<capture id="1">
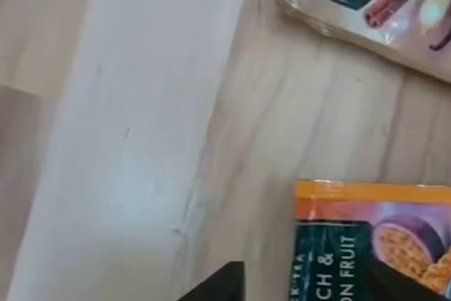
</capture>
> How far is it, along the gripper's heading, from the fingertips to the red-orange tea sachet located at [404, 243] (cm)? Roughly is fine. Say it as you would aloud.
two centimetres
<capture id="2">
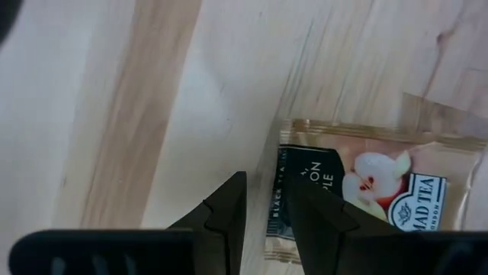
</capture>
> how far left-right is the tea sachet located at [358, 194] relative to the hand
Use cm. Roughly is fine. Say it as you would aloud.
right four centimetres
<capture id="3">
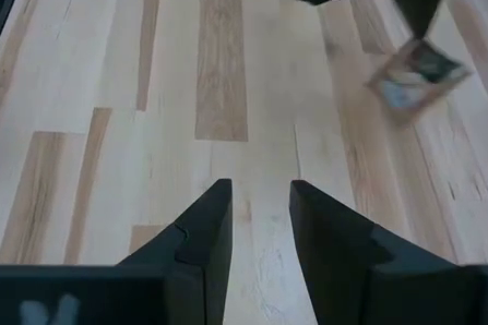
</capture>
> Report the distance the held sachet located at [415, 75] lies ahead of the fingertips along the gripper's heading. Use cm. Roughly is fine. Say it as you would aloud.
twenty-one centimetres
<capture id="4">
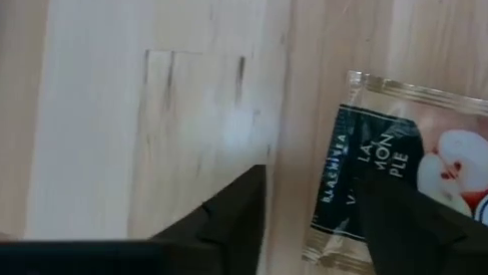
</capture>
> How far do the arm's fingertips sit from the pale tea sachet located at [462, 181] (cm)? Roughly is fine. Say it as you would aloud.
four centimetres
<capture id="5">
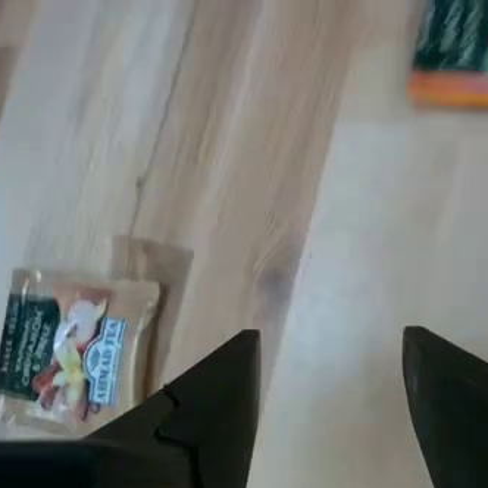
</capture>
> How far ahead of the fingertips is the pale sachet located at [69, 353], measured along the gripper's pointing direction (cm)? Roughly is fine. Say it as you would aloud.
seven centimetres
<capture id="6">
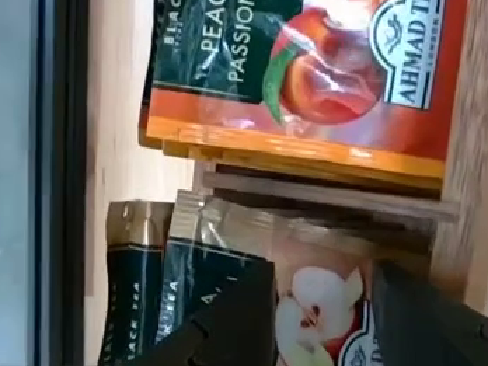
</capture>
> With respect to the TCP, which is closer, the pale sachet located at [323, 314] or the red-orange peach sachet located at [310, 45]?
the pale sachet
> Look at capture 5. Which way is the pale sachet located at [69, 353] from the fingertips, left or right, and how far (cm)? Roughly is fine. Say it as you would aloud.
left ten centimetres
